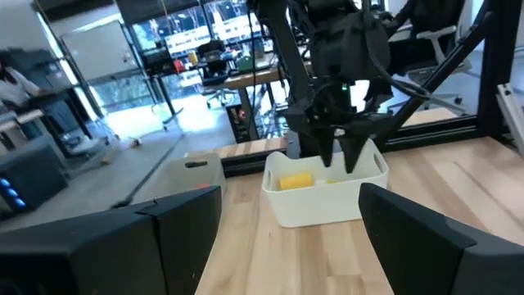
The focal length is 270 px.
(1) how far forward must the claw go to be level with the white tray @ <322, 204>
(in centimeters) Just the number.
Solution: 27.0
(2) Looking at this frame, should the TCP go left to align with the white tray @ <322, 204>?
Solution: No
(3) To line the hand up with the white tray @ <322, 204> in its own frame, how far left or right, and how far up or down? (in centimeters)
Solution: right 8.1, down 16.9
